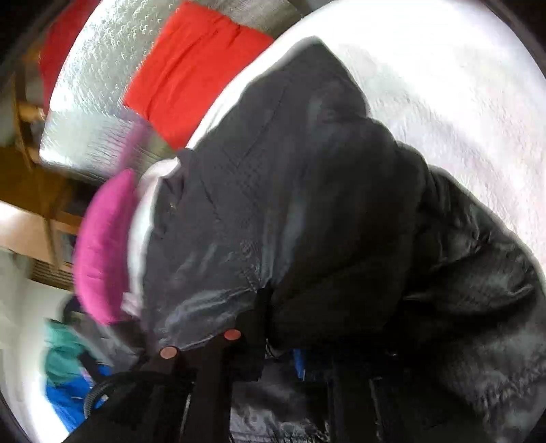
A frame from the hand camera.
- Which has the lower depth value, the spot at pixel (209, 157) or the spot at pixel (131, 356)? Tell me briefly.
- The spot at pixel (209, 157).
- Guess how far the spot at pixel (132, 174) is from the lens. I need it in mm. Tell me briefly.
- The depth is 335 millimetres.
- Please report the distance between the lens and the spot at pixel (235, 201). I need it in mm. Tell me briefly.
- Maybe 169 millimetres.
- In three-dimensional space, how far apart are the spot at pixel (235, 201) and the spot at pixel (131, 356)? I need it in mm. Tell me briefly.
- Straight line: 401 millimetres.
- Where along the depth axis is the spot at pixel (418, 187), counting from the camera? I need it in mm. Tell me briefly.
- That's 84 millimetres.
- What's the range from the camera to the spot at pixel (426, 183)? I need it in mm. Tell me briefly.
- 85 millimetres, roughly.
